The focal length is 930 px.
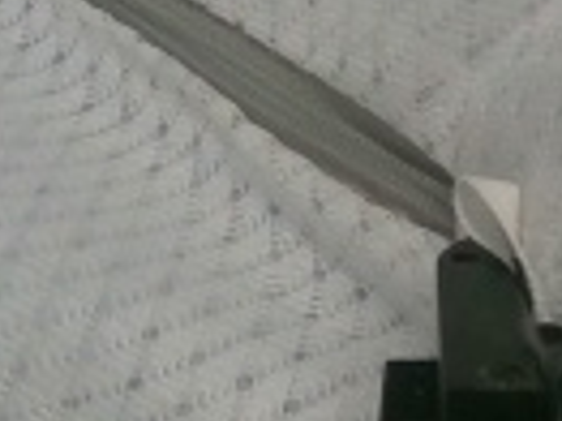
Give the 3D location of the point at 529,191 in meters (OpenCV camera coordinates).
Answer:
(0.031, -0.002, 0.113)

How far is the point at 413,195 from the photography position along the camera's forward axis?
14.0 cm

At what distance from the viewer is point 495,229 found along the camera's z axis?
10.8 cm

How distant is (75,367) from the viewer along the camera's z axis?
0.482 feet

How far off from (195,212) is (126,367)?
1.27 inches

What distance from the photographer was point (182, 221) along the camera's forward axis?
0.165m

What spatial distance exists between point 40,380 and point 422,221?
0.202 ft

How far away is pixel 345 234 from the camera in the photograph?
0.144m

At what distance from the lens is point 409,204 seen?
13.9 centimetres

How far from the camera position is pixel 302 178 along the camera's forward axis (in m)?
0.156

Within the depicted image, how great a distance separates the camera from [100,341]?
0.150m

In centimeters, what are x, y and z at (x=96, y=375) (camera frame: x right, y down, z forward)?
(-2.6, 2.5, 14.4)

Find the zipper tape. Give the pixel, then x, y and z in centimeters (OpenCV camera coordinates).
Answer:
[130, 2], at (-2.7, -4.0, 18.9)
